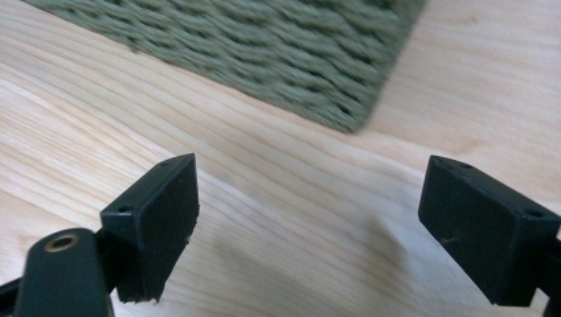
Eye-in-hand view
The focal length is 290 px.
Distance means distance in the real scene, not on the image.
**Question:** Calculate the distance from the point at <105, 114> to the point at <345, 258>. Roughly is fine.
**Answer:** 13 cm

**Question:** Calculate the distance from the point at <486, 144> to the point at <130, 204>. Roughly is fine.
**Answer:** 15 cm

**Question:** Calculate the distance from the point at <21, 79> to the point at <303, 21>. Roughly is fine.
**Answer:** 16 cm

